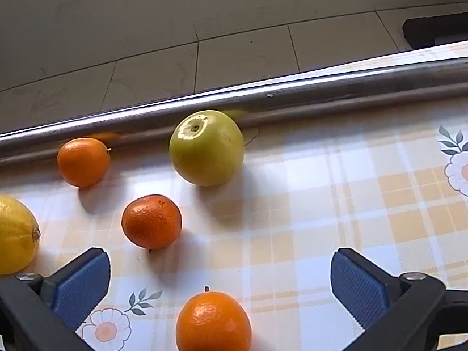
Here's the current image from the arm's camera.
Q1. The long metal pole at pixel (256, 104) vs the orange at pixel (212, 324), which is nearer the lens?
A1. The orange is closest.

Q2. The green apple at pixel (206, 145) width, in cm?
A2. 4.7 cm or so.

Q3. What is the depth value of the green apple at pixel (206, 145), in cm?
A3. Close to 25.3 cm.

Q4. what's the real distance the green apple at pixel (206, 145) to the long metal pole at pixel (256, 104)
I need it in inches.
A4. About 2.4 in apart.

